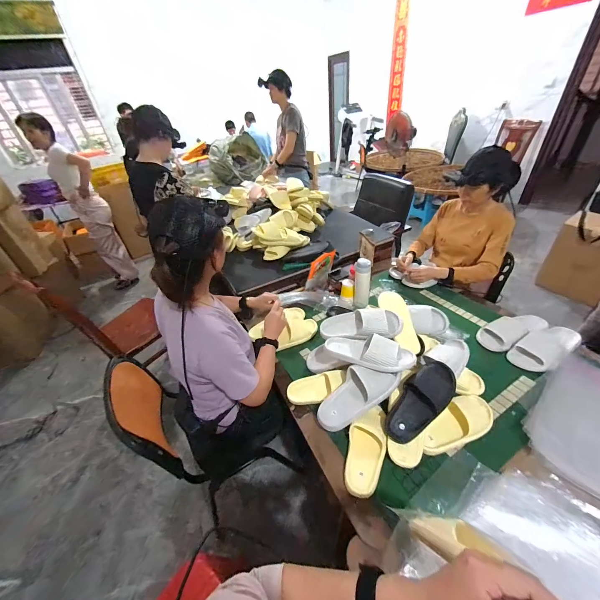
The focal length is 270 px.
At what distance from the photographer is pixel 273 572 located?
1.068ft

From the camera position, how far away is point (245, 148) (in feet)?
8.05

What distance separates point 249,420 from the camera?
0.95 meters

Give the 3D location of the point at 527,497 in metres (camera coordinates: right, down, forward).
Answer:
(0.501, 0.434, 0.585)

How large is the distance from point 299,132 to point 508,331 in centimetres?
197.2

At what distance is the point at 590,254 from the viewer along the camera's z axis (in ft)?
5.07

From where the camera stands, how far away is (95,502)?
1161 millimetres

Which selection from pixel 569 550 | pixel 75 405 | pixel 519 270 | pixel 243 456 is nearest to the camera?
pixel 569 550

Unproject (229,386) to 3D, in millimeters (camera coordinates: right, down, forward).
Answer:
(-208, 255, 782)

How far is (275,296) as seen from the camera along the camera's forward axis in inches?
42.46

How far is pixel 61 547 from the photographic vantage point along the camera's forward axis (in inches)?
41.70

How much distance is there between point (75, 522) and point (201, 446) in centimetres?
76.8

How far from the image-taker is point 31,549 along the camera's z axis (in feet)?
3.48

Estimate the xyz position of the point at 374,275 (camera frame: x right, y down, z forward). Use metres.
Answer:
(0.387, -0.125, 1.382)

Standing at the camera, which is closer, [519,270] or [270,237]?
[270,237]

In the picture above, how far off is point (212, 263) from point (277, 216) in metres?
0.79

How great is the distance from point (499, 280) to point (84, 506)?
6.839 feet

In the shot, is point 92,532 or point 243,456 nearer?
point 243,456

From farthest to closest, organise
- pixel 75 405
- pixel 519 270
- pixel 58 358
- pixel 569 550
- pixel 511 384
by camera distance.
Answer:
pixel 519 270, pixel 58 358, pixel 75 405, pixel 511 384, pixel 569 550

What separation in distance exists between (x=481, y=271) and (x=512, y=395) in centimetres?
57.3

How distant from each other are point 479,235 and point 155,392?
1.51 metres

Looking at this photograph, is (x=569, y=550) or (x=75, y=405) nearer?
(x=569, y=550)

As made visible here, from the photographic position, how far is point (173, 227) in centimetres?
63.0
